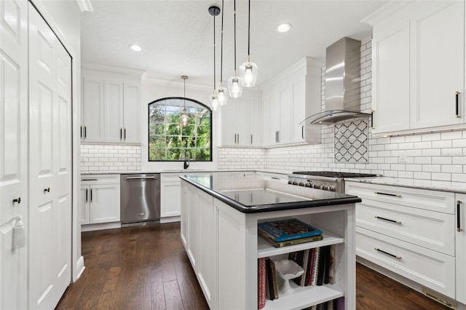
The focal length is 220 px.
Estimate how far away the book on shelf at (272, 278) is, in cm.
116.3
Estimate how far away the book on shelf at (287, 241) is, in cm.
116.5
